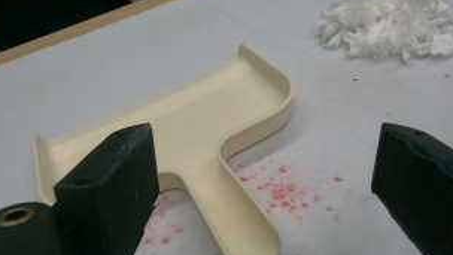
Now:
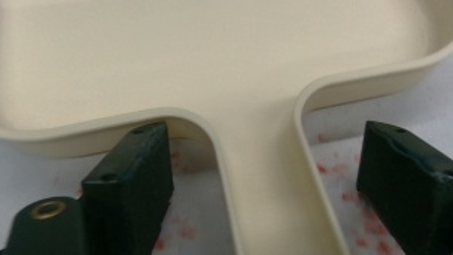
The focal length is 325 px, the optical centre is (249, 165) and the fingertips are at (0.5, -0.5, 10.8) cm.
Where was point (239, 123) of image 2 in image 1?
[196, 173]
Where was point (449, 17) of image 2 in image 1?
[286, 89]
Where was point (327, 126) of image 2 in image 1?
[242, 159]
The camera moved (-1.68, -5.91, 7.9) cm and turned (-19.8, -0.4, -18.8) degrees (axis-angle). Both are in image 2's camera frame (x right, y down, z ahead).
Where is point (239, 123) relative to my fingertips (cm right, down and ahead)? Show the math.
In image 1: (196, 173)
Lens distortion: small
Without the rotation = (196, 173) rotated by (19.8, 0.4, 18.8) degrees = (215, 40)
Disparity in y = 40 − 123 = -83 px
Pixels from centre = 40 − 165 = -125 px
Depth = (focal length × move down − pixels from centre × move ahead) ÷ disparity = (325 × (-5.91) − (-125) × 7.9) ÷ (-83) = (-1920.75 − (-987.5)) ÷ (-83) = -933.25 ÷ (-83) = 11.2 cm
Right of the camera = (x − centre x) × depth ÷ focal length = (239 − 249) × 11.2 ÷ 325 = -0.3 cm
Down from the camera = (y − centre y) × depth ÷ focal length = (123 − 165) × 11.2 ÷ 325 = -1.4 cm
Offset = (right, down, depth) − fingertips = (-0.3, -1.4, 11.2) − (0.5, -0.5, 10.8) = (-0.8, -0.9, 0.4) cm
Between the fingers? maybe
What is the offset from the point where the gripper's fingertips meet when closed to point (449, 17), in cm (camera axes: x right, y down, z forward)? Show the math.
In image 1: (286, 89)
Lens distortion: small
Without the rotation = (286, 89) rotated by (19.8, 0.4, 18.8) degrees = (340, -23)
Disparity in x = 340 − 449 = -109 px
Pixels from centre = 340 − 249 = 91 px
Depth = (focal length × move right − pixels from centre × move ahead) ÷ disparity = (325 × (-1.68) − 91 × 7.9) ÷ (-109) = (-546 − 718.9) ÷ (-109) = -1264.9 ÷ (-109) = 11.6 cm
Right of the camera = (x − centre x) × depth ÷ focal length = (449 − 249) × 11.6 ÷ 325 = 7.1 cm
Down from the camera = (y − centre y) × depth ÷ focal length = (17 − 165) × 11.6 ÷ 325 = -5.3 cm
Offset = (right, down, depth) − fingertips = (7.1, -5.3, 11.6) − (0.5, -0.5, 10.8) = (6.6, -4.8, 0.8) cm
Between the fingers? no
